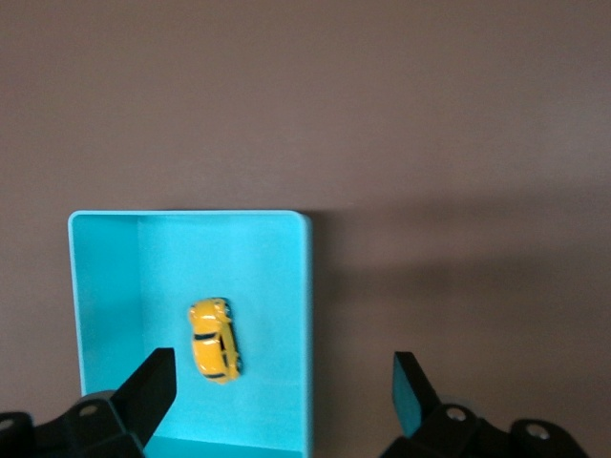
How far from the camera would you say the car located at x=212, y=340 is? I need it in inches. 17.0 inches
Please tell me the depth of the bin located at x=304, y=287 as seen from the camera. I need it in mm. 345 millimeters
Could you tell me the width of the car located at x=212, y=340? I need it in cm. 4.9 centimeters
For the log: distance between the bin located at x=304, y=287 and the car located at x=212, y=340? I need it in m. 0.158 meters
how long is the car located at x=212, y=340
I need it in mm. 104 millimeters
